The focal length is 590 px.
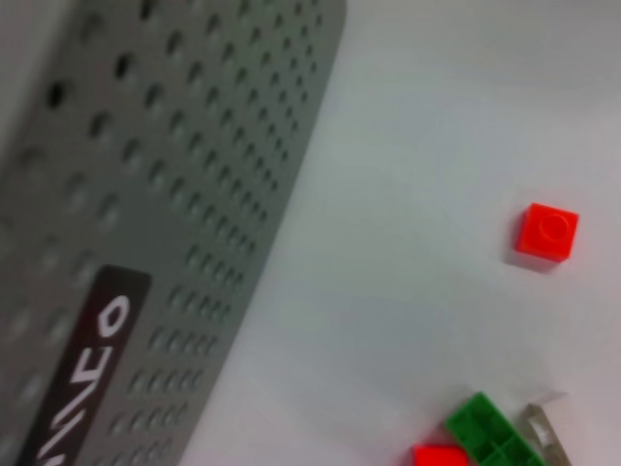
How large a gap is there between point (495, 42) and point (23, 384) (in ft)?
0.645

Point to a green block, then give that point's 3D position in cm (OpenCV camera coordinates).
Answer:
(488,431), at (5.8, 6.1, 18.7)

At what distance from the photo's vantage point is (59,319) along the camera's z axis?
9.6 cm

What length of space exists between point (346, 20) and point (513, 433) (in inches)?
6.28

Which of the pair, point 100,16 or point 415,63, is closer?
point 100,16

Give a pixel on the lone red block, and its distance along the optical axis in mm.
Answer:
(548, 233), 196 mm

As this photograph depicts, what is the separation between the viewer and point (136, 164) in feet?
0.335

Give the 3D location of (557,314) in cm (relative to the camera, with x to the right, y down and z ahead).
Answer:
(8.5, 2.6, 20.0)

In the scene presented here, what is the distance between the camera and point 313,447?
202 mm

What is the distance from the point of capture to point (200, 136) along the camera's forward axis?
0.122 m

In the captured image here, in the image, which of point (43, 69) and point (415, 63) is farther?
point (415, 63)

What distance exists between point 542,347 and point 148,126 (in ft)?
0.504

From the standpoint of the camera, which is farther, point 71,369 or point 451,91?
point 451,91

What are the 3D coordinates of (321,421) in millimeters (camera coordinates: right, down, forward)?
(6, 63, 203)

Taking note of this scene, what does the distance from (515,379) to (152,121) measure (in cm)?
15.1

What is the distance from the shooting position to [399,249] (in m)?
0.211

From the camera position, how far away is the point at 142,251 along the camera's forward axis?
11.4 centimetres

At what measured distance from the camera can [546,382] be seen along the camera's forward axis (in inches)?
7.71

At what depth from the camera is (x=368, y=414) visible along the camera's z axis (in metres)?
0.202
